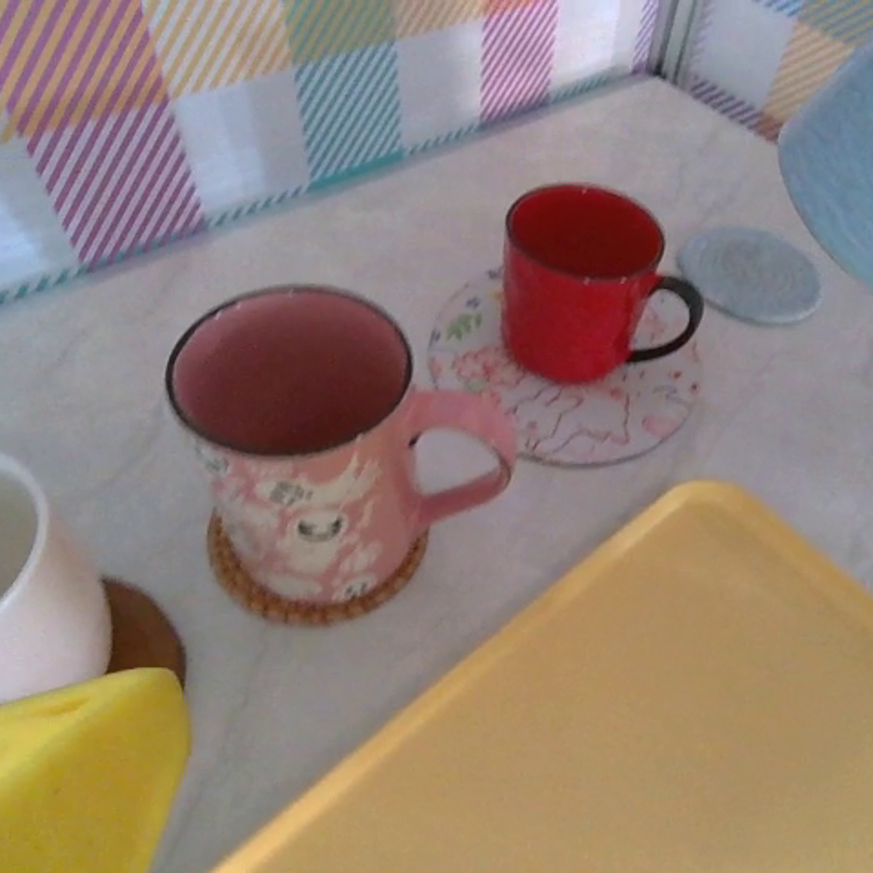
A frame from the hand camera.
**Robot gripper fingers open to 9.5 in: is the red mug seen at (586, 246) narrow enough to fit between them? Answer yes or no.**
yes

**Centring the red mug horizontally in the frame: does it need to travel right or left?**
left

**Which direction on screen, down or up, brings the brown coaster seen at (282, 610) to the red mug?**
up

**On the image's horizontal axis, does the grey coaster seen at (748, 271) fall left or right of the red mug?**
right

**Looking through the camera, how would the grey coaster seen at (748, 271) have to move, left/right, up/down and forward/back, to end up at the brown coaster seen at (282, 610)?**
10.7 in left, then 8.0 in down, then 7.9 in back

